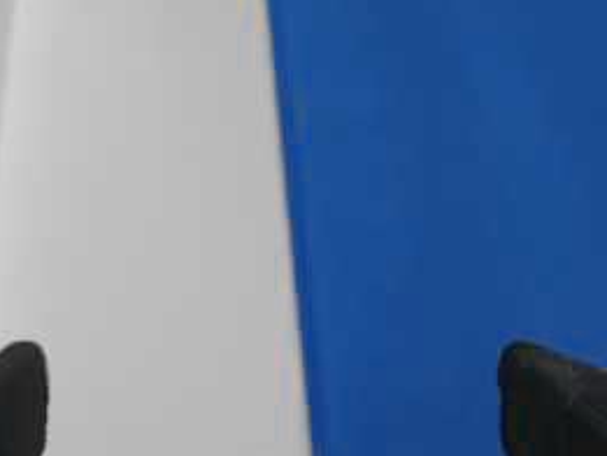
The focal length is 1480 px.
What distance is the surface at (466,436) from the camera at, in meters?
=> 0.362
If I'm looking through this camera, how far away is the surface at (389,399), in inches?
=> 14.5
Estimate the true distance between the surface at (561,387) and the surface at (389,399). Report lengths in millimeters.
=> 241
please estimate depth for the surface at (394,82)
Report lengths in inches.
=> 17.7
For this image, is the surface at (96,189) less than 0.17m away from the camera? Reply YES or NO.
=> NO.
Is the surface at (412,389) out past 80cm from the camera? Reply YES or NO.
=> NO.
